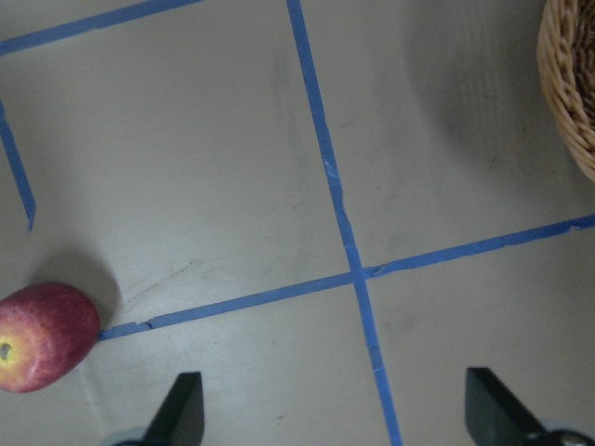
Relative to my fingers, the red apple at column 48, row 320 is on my left.
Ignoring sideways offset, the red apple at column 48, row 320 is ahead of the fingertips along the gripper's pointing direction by 150 mm.
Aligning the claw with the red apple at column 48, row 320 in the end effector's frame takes 195 mm left and 30 mm down.
